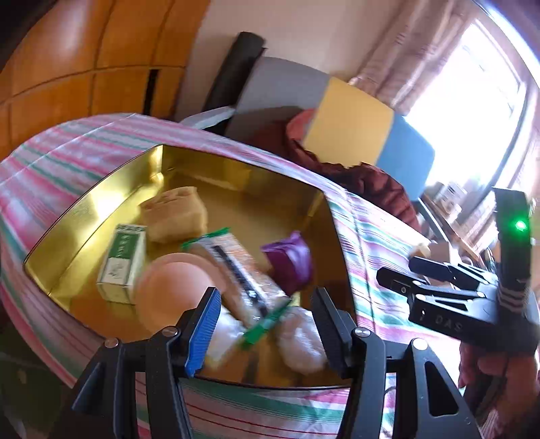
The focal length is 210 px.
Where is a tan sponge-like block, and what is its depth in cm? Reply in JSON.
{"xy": [176, 215], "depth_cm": 18.9}
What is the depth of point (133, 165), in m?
0.23
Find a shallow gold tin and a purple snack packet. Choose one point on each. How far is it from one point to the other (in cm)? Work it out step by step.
Shallow gold tin: at (101, 199), depth ≈ 17.9 cm
Purple snack packet: at (290, 260), depth ≈ 19.1 cm
Gap across the image ≈ 21.9 cm
Depth gap = 19.1 − 17.9 = 1.2 cm
Straight-line distance = √(gap across the image² + depth gap²) = √(21.9² + 1.2²) = 21.9 cm
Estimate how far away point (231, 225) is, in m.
0.26
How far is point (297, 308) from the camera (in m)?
0.17
